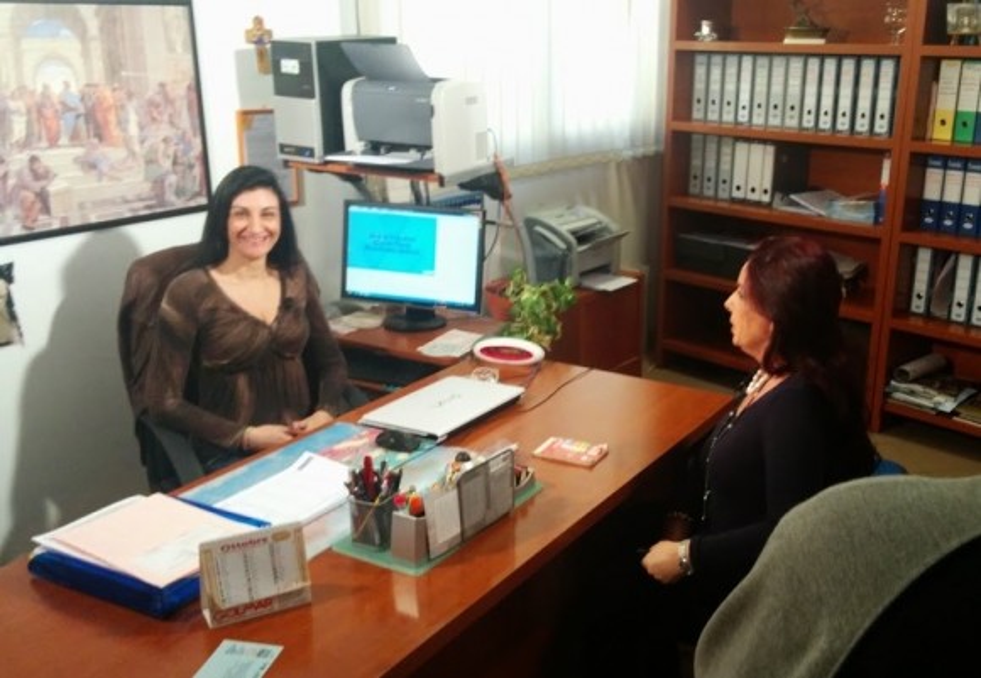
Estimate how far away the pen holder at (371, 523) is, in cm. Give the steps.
Opposite edges: (387, 498), (387, 549)
True size ≈ 8.0 cm
Apparent size = 549 - 498 = 51 px
Focal length ≈ 1020 px
Distance = focal length · true size / apparent size = 1020 · 8.0 / 51 = 160.0 cm
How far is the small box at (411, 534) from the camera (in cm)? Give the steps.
Opposite edges: (407, 512), (407, 562)
True size ≈ 7.7 cm
Apparent size = 562 - 512 = 50 px
Distance = focal length · true size / apparent size = 1020 · 7.7 / 50 = 157.1 cm
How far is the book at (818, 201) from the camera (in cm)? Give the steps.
Opposite edges: (789, 195), (830, 212)
True size ≈ 17.4 cm
Apparent size = √((830 - 789)² + (212 - 195)²) = 44 px
Distance = focal length · true size / apparent size = 1020 · 17.4 / 44 = 403.4 cm
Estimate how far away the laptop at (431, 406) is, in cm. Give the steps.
Opposite edges: (358, 422), (524, 390)
True size ≈ 36.1 cm
Apparent size = √((524 - 358)² + (422 - 390)²) = 169 px
Distance = focal length · true size / apparent size = 1020 · 36.1 / 169 = 217.9 cm
